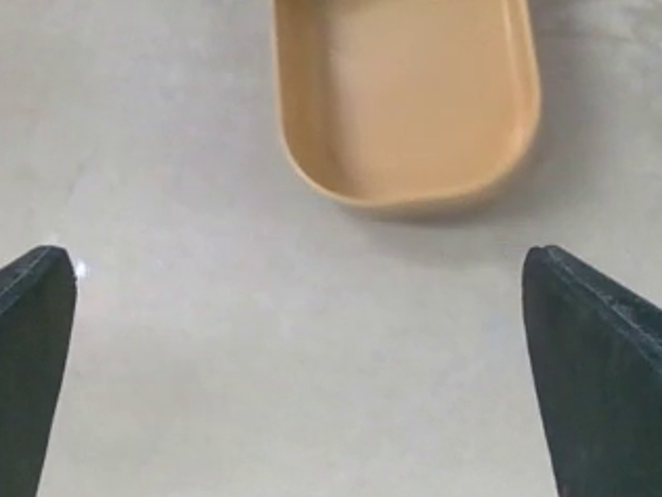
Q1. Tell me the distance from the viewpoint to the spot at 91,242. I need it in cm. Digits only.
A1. 41.9

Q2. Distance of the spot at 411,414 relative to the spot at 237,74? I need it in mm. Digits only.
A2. 168

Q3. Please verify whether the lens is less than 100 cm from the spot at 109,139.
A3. yes

